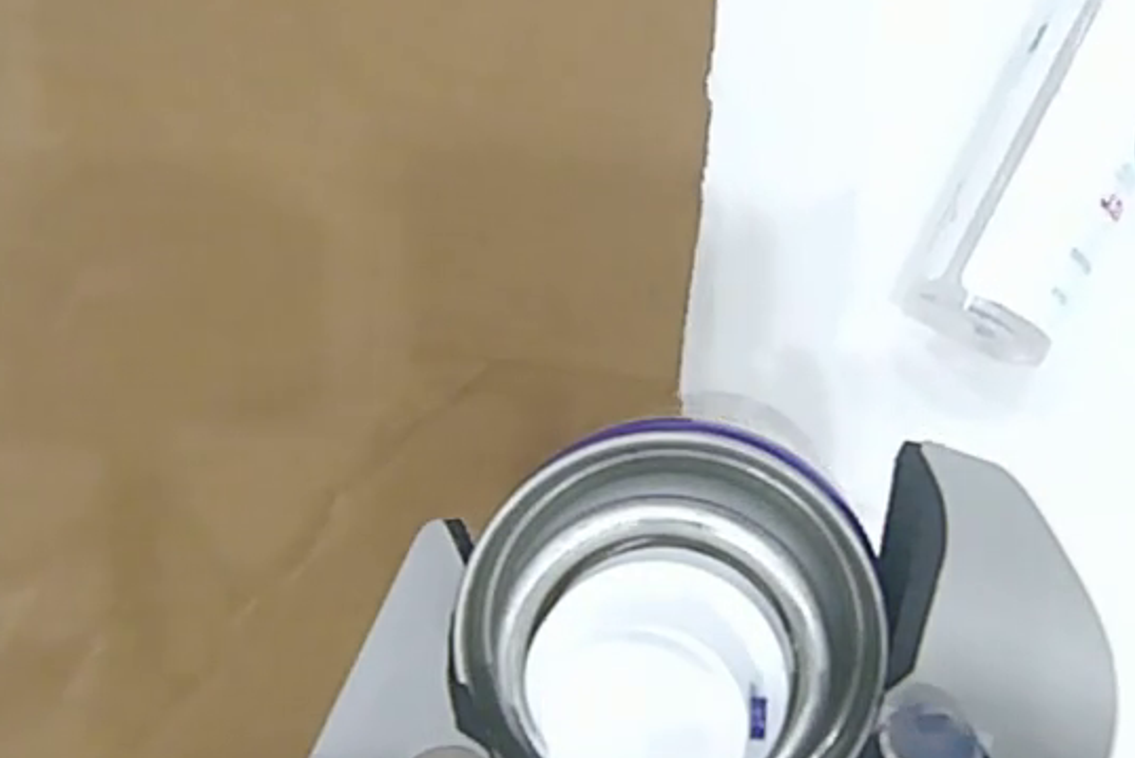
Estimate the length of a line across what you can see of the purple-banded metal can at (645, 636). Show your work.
Physical size ≈ 4.2 cm
Opposite edges: (450, 636), (885, 636)
Size in the image = 885 - 450 = 435 px
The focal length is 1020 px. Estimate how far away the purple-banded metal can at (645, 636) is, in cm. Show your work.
Depth = focal length · physical size / size in the image = 1020 · 4.2 / 435 = 9.8 cm
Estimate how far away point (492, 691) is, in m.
0.096
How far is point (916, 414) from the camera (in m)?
0.287
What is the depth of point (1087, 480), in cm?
28.3
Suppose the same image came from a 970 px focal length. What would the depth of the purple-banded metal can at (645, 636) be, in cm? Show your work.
Depth = focal length · physical size / size in the image = 970 · 4.2 / 435 = 9.4 cm
